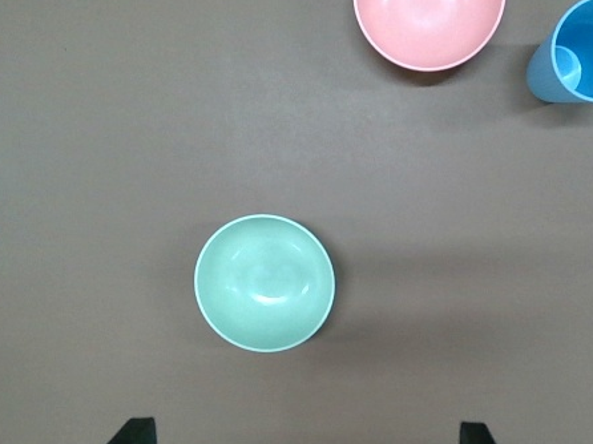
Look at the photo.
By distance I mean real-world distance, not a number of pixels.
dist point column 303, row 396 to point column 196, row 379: 120 mm
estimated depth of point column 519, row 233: 512 mm
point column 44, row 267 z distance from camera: 576 mm
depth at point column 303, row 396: 558 mm
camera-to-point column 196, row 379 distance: 571 mm
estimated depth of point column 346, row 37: 516 mm
